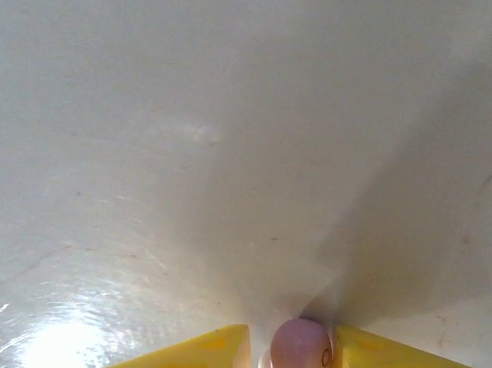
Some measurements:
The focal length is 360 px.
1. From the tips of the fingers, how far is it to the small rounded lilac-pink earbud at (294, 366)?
Approximately 0.009 meters.
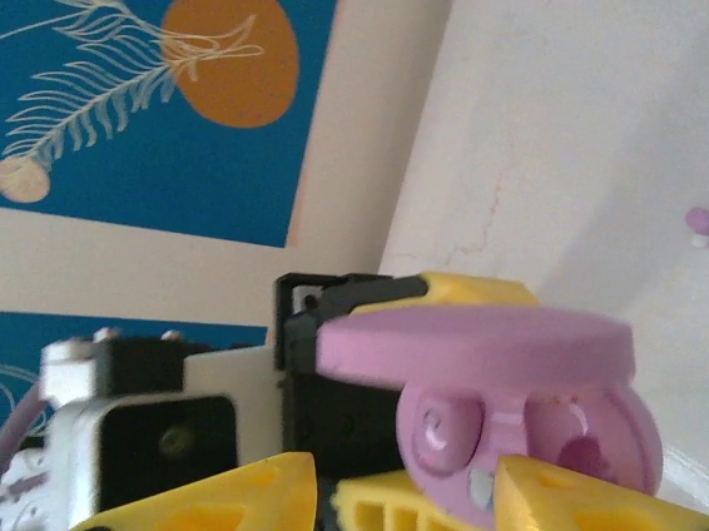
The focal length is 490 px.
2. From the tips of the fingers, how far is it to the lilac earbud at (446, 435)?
Approximately 0.016 meters.
